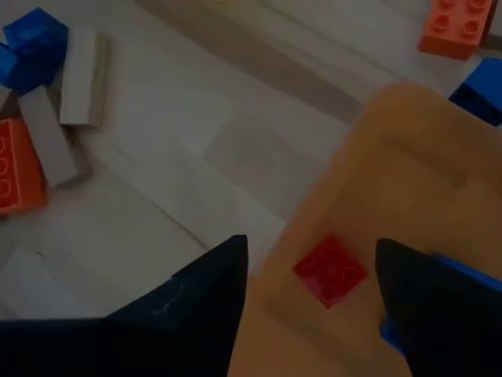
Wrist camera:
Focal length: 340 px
To fit around the red brick at (332, 269), the fingers should spread 0.03 meters.
From the viewpoint of this photo, the red brick at (332, 269) is 0.20 meters away.
